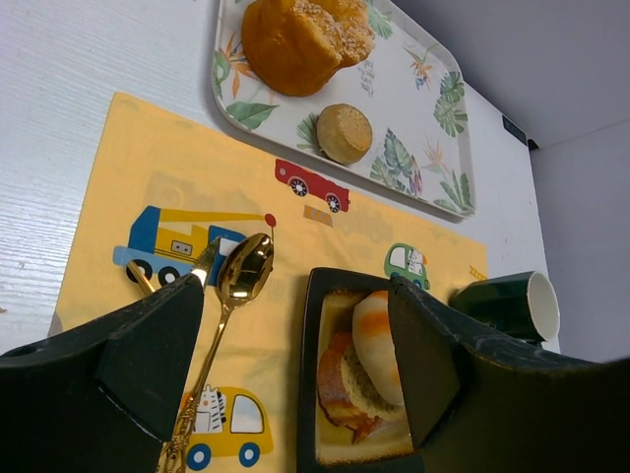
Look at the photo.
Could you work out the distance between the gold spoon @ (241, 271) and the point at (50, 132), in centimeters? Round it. 17 cm
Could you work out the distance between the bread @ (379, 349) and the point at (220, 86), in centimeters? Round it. 28 cm
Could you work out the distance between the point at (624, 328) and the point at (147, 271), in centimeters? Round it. 83 cm
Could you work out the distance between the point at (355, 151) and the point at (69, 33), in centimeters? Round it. 27 cm
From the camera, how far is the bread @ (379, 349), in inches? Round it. 13 in
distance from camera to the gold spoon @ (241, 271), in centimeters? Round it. 31 cm
